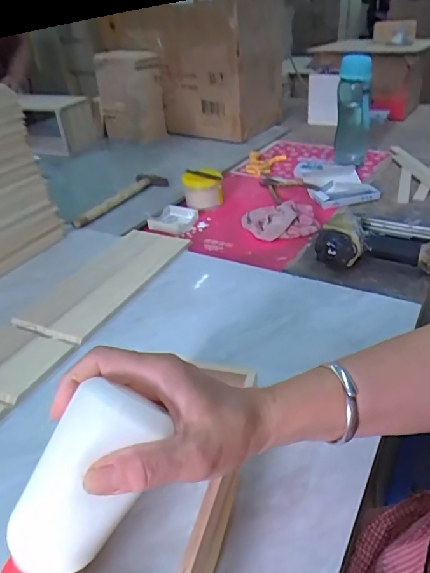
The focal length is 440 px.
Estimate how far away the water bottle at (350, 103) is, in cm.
102.4
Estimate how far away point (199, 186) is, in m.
0.88
